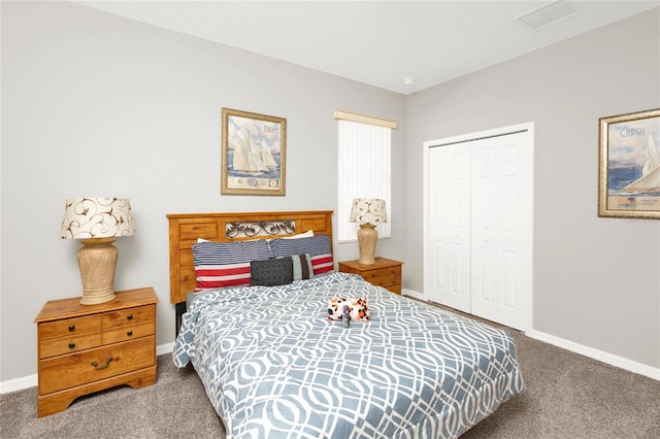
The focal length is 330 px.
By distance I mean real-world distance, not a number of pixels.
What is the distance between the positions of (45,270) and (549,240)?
4.15m

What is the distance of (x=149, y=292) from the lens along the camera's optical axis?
261 centimetres

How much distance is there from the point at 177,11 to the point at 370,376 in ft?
9.45

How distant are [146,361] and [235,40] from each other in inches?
107

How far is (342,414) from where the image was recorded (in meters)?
1.23

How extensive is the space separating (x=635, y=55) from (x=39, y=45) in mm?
4420

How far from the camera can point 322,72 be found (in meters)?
3.69

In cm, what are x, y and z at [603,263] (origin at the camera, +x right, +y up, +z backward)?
(228, -36, -279)

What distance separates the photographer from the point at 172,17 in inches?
104

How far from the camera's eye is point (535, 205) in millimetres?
3219

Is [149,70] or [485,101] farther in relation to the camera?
[485,101]

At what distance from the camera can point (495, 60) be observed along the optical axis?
3418mm

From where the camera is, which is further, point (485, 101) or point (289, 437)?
point (485, 101)

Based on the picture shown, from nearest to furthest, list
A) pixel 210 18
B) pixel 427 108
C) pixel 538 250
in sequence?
pixel 210 18, pixel 538 250, pixel 427 108

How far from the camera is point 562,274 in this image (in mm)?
3051

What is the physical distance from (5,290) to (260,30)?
8.84ft

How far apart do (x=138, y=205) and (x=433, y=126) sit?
11.0ft

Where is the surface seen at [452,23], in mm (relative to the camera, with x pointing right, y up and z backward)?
(991, 1594, -2715)

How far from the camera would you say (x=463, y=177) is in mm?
3865

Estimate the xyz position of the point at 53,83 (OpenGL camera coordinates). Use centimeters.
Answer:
(-199, 97, -240)

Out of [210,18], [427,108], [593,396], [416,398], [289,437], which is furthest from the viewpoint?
[427,108]

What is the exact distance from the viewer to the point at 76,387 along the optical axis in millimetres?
2109

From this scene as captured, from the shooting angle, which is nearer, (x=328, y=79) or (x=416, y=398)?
(x=416, y=398)
